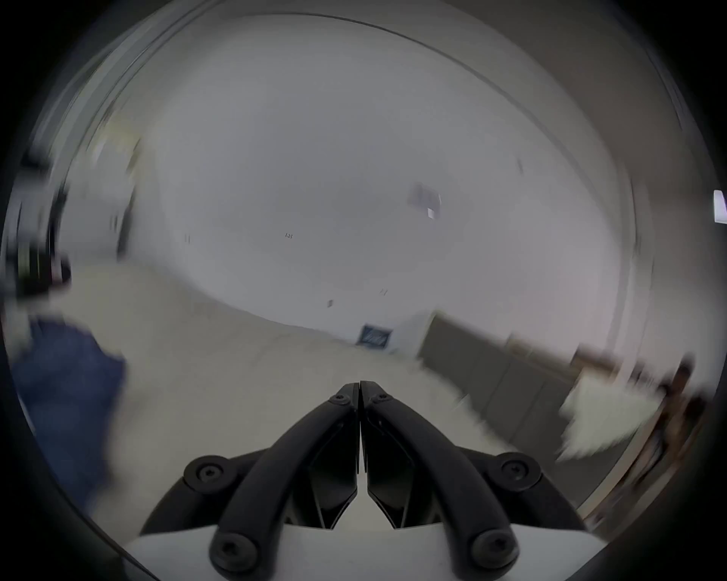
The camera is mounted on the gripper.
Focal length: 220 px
Question: Give me the direct distance from the spot at pixel (x=535, y=213) to the spot at pixel (x=276, y=270). [centimeters] Roughly is fine.
Answer: 201 cm

Question: Give me the direct distance from the spot at pixel (x=527, y=187) to the spot at pixel (x=471, y=130). [centimeters] Roughly is fine.
Answer: 67 cm

Question: Give me the direct distance from the spot at pixel (x=359, y=225) to the spot at pixel (x=240, y=256). [centimeters] Roughly is fine.
Answer: 70 cm

Question: Which of the spot at pixel (x=471, y=130) and the spot at pixel (x=454, y=420) is at the front, depth-wise?
Answer: The spot at pixel (x=454, y=420)

Question: For the spot at pixel (x=359, y=225) and the spot at pixel (x=535, y=213), which is farther from the camera?
Answer: The spot at pixel (x=535, y=213)

